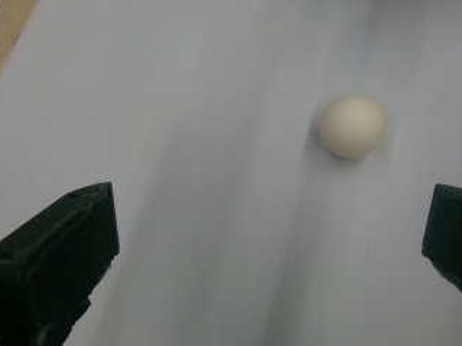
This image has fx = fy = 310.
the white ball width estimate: 39 mm
